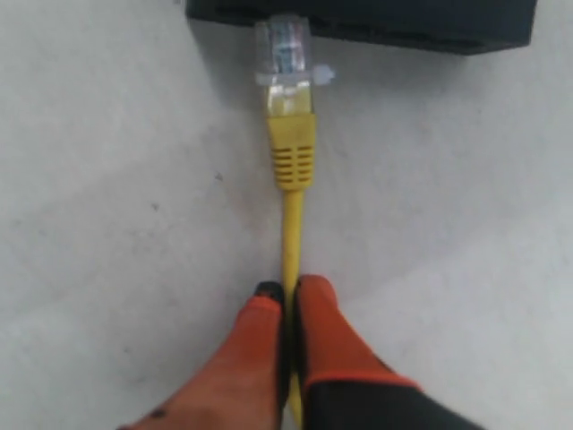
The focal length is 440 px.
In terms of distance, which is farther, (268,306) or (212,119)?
(212,119)

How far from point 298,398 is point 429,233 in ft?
0.216

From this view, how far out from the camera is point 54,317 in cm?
12.0

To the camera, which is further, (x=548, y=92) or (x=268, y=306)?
(x=548, y=92)

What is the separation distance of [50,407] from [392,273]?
108 mm

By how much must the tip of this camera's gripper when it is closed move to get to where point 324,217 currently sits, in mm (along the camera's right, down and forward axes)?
(10, -27, 14)

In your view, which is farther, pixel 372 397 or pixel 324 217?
pixel 324 217

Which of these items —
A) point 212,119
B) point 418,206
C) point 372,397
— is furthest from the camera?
point 418,206

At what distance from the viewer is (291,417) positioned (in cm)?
13.0

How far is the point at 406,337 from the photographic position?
5.91 inches

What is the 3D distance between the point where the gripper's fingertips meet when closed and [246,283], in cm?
1.9

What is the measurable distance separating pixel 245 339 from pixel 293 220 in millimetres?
37

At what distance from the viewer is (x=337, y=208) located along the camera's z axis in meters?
0.135

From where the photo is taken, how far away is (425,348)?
153 millimetres

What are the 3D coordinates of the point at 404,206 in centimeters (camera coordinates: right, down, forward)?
(3.8, 0.3, 14.2)

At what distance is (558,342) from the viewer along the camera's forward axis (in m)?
0.168

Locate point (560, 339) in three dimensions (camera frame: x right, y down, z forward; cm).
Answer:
(10.3, 5.4, 16.7)

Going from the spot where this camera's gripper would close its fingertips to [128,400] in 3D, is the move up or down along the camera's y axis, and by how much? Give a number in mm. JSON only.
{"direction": "down", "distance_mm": 26}

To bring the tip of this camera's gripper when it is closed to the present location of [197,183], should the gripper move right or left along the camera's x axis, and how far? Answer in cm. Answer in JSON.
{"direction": "left", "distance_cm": 2.6}

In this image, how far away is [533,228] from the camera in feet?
0.511

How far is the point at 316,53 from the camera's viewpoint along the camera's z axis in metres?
0.124

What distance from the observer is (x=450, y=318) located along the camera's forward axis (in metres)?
0.153

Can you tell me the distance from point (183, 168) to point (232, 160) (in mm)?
13

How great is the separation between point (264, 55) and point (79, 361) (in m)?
0.096

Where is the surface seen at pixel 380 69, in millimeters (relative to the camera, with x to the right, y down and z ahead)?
(28, -37, 130)

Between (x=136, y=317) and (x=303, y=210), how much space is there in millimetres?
56

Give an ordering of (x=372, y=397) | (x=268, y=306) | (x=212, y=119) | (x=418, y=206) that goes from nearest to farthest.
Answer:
(x=372, y=397) → (x=268, y=306) → (x=212, y=119) → (x=418, y=206)
